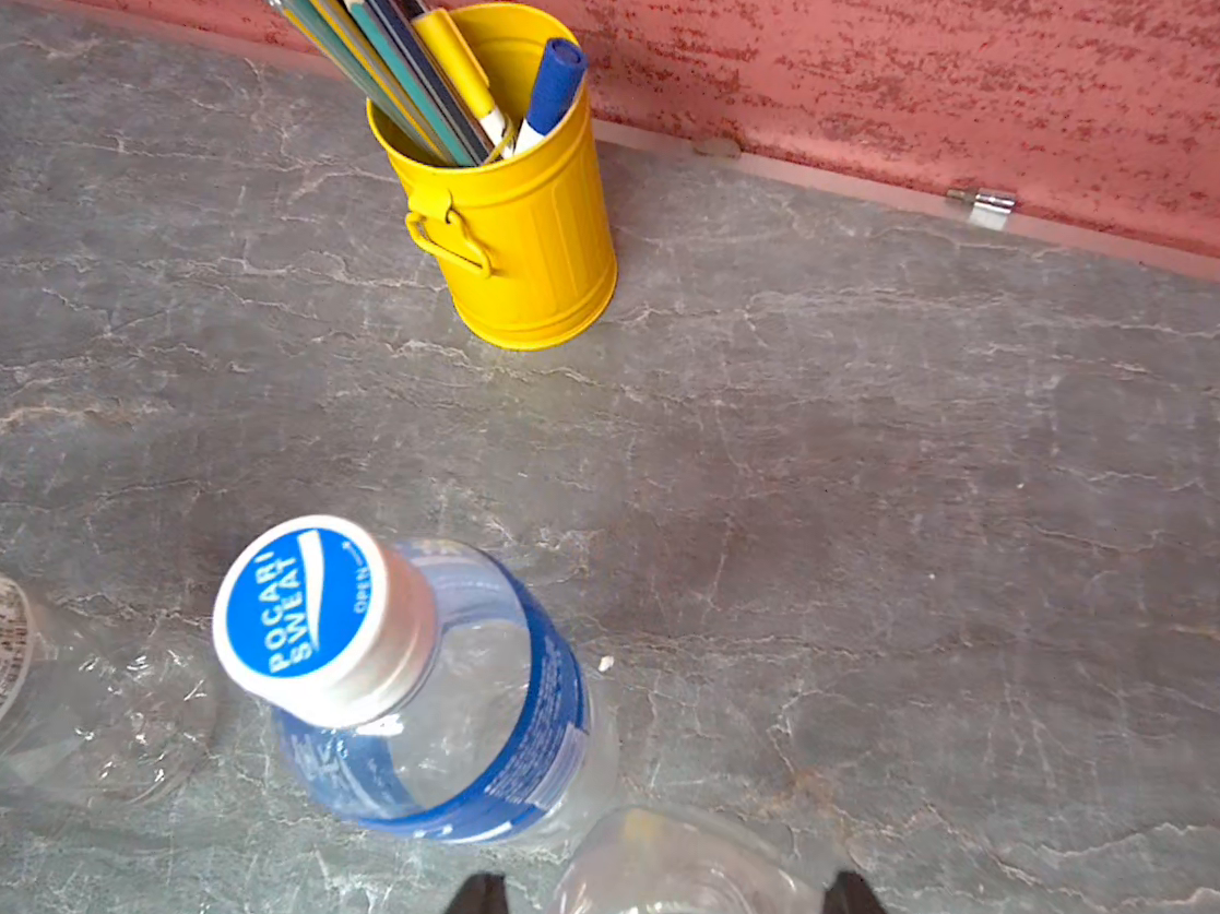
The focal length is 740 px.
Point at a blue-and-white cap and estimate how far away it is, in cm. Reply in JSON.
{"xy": [327, 621], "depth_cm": 11.9}
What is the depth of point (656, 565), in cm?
34.1
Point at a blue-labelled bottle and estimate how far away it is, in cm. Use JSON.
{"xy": [406, 659], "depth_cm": 12.9}
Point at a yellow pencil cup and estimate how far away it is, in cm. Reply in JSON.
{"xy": [509, 222], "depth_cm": 31.3}
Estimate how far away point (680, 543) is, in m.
0.344
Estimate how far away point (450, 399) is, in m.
0.383
